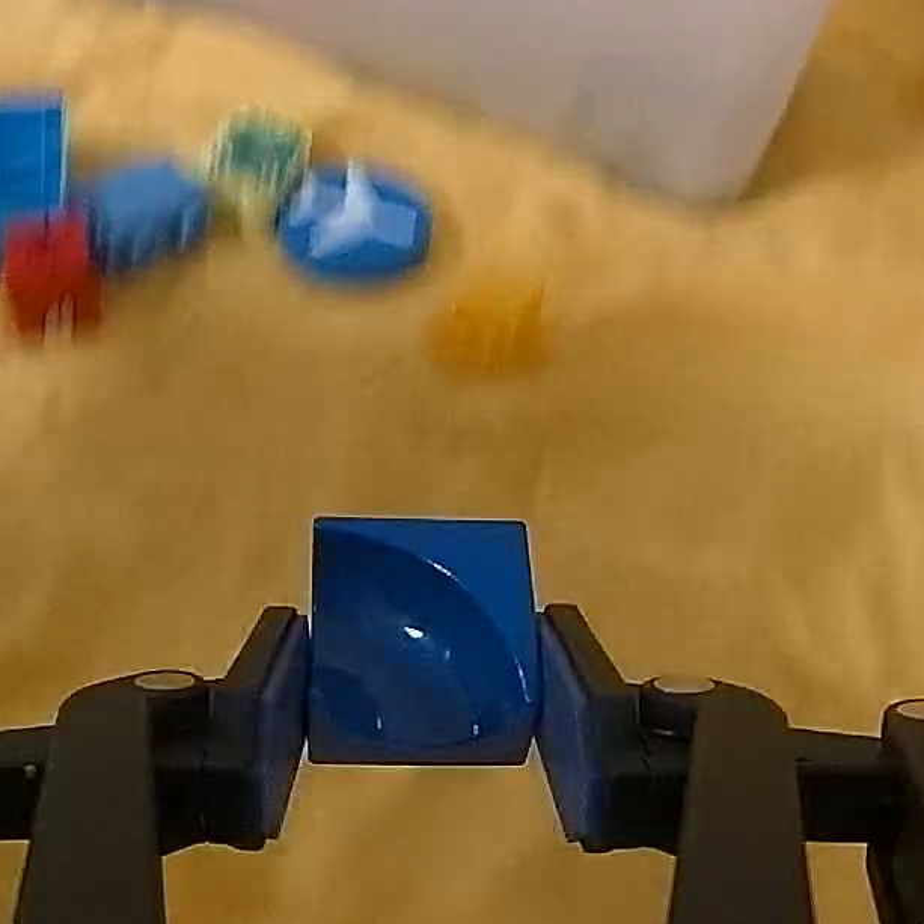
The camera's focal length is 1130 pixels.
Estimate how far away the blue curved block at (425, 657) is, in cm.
14.3
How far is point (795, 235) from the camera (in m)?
0.308
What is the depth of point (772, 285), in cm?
28.9
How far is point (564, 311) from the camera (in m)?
0.267
